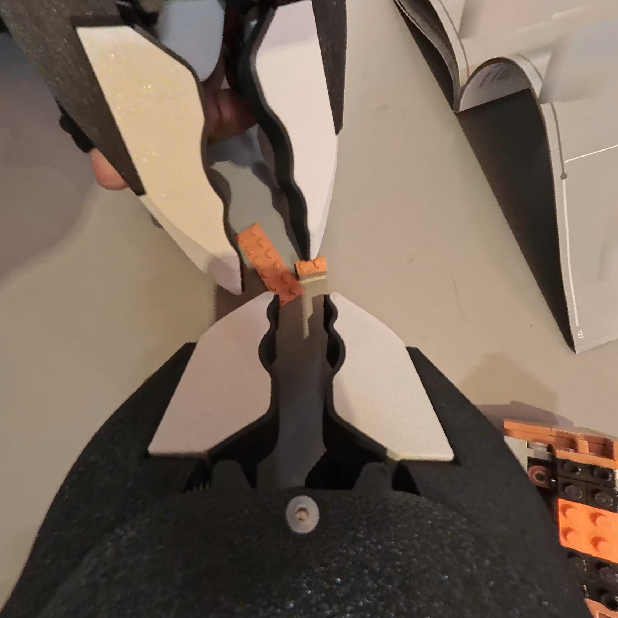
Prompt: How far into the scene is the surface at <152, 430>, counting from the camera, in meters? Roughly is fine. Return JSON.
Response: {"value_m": 0.07}

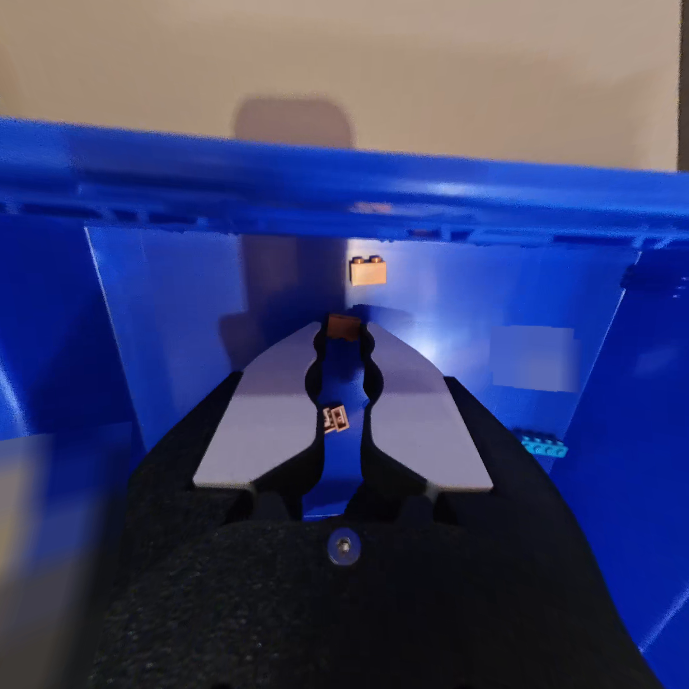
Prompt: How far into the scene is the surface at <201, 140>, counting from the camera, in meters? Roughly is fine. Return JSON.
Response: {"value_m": 0.03}

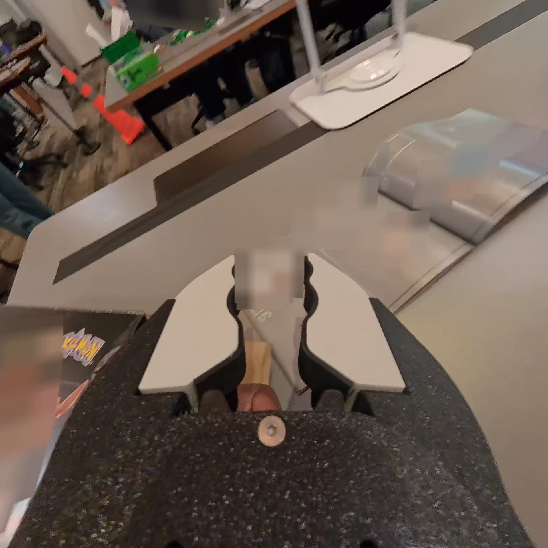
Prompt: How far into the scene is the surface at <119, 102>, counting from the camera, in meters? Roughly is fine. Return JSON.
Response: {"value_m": 1.15}

